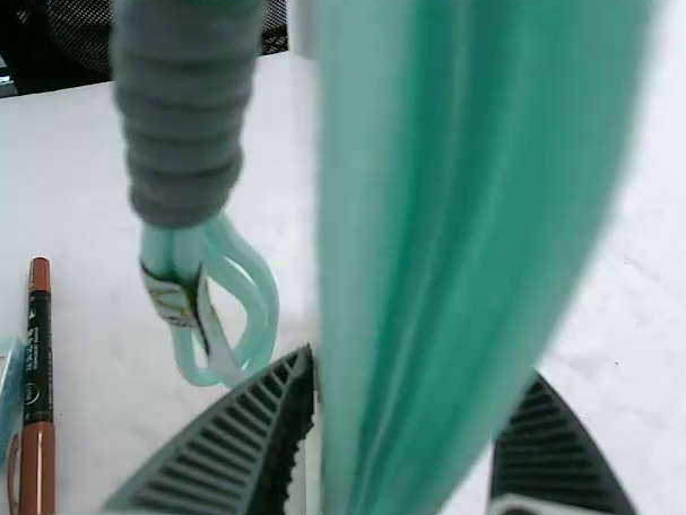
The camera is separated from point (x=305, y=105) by 0.400 m.
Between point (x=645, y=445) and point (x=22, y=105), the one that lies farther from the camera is point (x=22, y=105).
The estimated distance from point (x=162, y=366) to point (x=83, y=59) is 0.513 m.
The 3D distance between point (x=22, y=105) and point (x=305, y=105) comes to 0.221 m.
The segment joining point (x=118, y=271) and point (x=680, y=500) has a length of 0.286 m.
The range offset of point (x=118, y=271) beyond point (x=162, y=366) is 0.041 m.
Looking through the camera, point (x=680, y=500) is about 0.201 m away.
